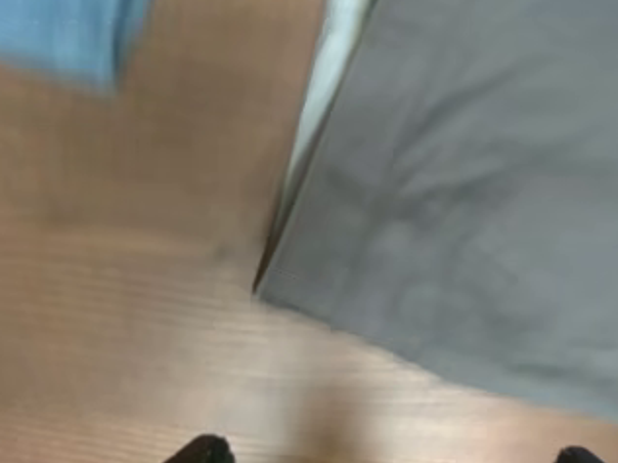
How long would a straight line from the point at (259, 290) to the point at (12, 362) be?
Options: 0.10 m | 0.24 m | 0.15 m
-> 0.15 m
If I'm looking through this camera, how far away is the point at (155, 88)?
Options: 0.21 m | 0.36 m
-> 0.36 m
what depth is the point at (259, 290) at
Options: 0.20 m | 0.38 m | 1.44 m | 0.74 m
-> 0.38 m
What depth would a depth sensor at the camera report for the point at (176, 94)?
Options: 2.70 m | 0.36 m | 0.70 m | 1.38 m
-> 0.36 m
